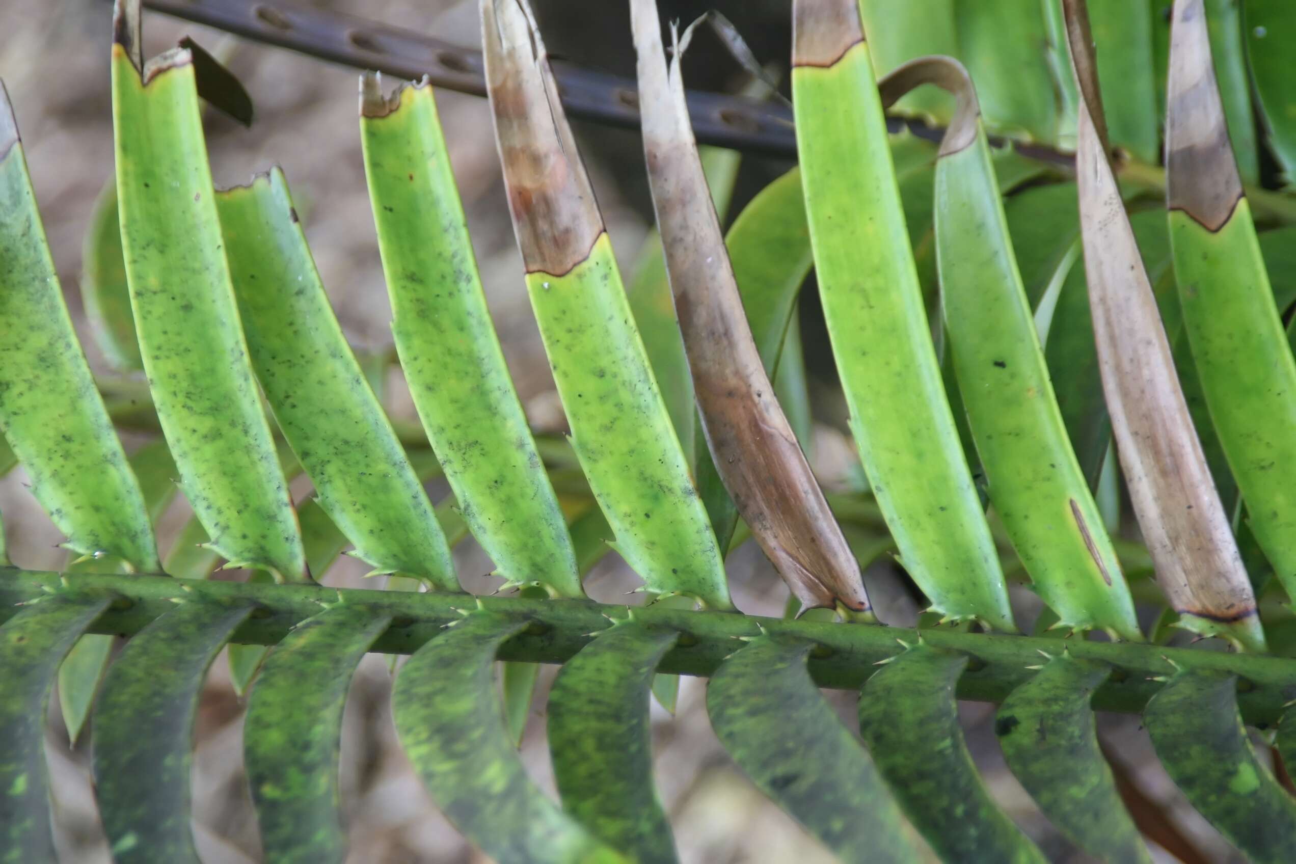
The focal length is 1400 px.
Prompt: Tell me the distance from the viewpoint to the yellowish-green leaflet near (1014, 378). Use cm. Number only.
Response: 32.1

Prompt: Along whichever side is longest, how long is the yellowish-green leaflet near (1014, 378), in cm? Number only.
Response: 13.5

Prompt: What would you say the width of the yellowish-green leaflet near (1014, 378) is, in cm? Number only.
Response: 2.0

